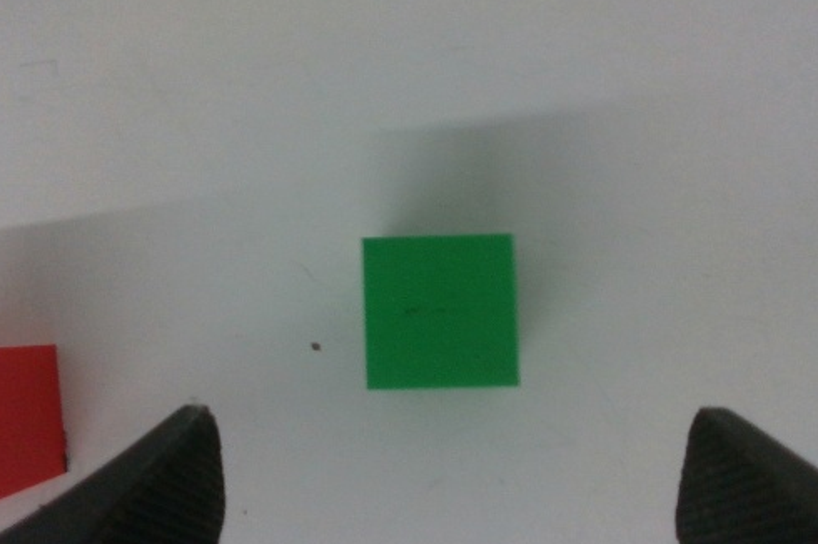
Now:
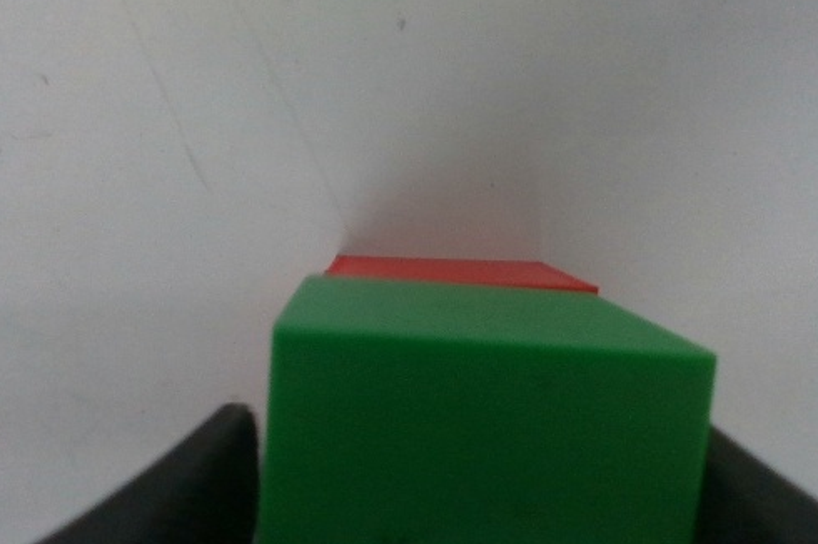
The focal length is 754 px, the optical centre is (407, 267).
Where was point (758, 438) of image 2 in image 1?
hidden
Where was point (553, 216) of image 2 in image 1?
[62, 302]
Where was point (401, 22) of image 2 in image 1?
out of view
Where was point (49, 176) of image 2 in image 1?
out of view
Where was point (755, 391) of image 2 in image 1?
[205, 396]
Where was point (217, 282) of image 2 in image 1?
out of view
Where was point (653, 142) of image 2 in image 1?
[115, 251]
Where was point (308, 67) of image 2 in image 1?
out of view
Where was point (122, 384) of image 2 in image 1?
out of view
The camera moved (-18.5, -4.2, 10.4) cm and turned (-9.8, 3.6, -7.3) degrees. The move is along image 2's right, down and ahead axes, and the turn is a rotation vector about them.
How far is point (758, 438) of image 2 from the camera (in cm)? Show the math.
In image 1: hidden, so can't triangulate
Estimated depth ≈ 18.9 cm
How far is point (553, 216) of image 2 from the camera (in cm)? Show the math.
In image 1: (62, 302)
Lens distortion: small
Corrected for the turn = (62, 302) rotated by (9.8, -3.6, 7.3) degrees = (5, 122)
Disparity in x = 5 - 553 = -548 px
Pixels from centre = 5 - 407 = -402 px
Depth = (focal length · move right - pixels from centre · move ahead) / disparity = (754 · (-18.5) - (-402) · 10.4) / (-548) = (-13949 - (-4180.8)) / (-548) = -9768.2 / (-548) = 17.8 cm
